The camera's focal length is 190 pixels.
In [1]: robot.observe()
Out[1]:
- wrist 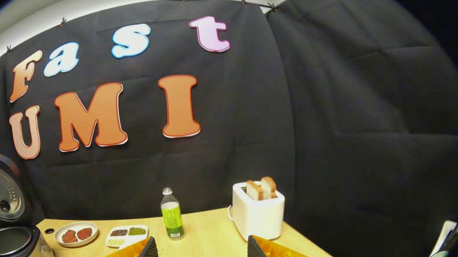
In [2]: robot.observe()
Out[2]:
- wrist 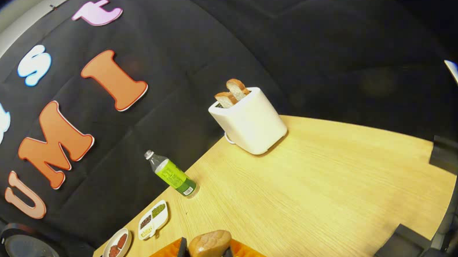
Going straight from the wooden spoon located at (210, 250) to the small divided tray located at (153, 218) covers fifty-five centimetres.
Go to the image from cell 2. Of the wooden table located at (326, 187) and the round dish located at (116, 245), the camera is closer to the wooden table.
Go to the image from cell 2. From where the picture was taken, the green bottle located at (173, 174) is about fifty centimetres away.
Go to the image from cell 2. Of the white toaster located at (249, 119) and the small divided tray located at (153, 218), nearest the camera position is the white toaster.
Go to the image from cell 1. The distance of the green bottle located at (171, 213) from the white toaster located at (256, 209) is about twenty-seven centimetres.
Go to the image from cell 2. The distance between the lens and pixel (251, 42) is seventy-three centimetres.
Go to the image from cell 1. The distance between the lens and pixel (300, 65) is eighty-two centimetres.
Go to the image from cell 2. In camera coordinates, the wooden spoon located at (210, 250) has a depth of ten centimetres.
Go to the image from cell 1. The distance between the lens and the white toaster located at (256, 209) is forty-three centimetres.
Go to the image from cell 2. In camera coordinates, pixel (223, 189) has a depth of forty-eight centimetres.
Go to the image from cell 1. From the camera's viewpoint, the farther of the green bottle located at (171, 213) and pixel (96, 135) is pixel (96, 135).
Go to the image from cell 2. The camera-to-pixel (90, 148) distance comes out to fifty-nine centimetres.
